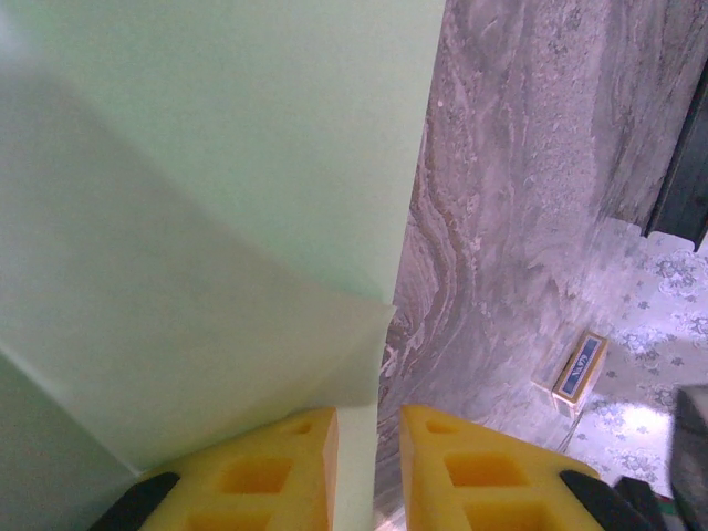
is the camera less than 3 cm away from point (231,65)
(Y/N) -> N.
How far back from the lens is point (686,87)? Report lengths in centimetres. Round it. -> About 28 cm.
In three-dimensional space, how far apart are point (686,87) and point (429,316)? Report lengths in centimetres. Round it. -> I get 29 cm.
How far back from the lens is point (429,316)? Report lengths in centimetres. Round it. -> Point (429,316) sits about 12 cm away.
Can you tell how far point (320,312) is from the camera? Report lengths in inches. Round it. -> I'd estimate 3 in.
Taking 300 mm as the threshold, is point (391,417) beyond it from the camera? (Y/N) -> N.
